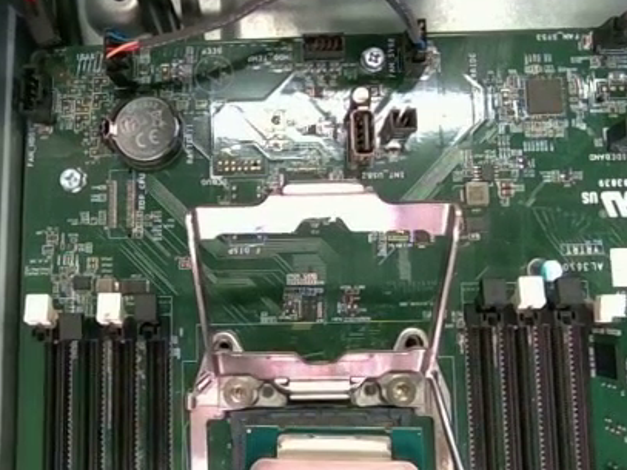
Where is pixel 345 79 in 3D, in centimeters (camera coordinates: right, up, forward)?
(1.0, 4.9, 19.2)

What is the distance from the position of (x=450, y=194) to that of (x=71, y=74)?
4.94 inches

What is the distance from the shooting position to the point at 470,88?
0.193 meters

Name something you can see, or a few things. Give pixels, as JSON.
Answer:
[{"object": "cpu cover", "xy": [321, 218]}]

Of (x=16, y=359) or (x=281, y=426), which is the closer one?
(x=281, y=426)

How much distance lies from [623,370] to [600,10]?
0.123m

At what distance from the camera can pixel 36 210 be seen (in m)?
0.184

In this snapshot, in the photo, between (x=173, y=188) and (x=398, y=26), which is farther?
(x=398, y=26)

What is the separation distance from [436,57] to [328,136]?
0.042 m

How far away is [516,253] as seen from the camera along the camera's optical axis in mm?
187

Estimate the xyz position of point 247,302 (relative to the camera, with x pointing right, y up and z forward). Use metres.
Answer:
(-0.020, -0.020, 0.183)

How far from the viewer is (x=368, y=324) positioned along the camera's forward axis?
18.3 cm

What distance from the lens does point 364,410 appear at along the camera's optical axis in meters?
0.173

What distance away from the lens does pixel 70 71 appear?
19.0cm

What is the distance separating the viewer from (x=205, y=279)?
17.9 centimetres

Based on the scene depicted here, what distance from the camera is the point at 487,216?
188 millimetres

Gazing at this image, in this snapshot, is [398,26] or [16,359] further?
[398,26]

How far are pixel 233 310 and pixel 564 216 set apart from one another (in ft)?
0.341
